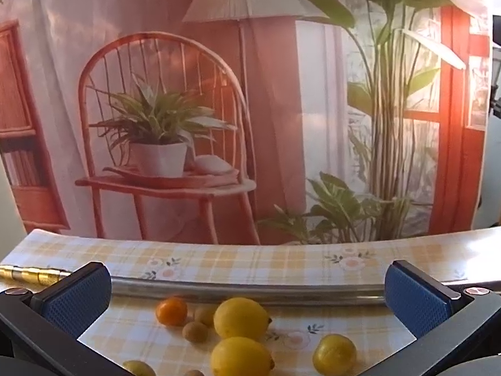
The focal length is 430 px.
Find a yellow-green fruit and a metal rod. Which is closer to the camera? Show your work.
Yellow-green fruit: pixel (237, 318), depth ≈ 45.2 cm
Metal rod: pixel (344, 294), depth ≈ 50.0 cm
Depths: 45.2 < 50.0
Answer: yellow-green fruit
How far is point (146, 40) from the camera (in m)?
0.846
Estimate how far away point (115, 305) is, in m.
0.547
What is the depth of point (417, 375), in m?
0.060
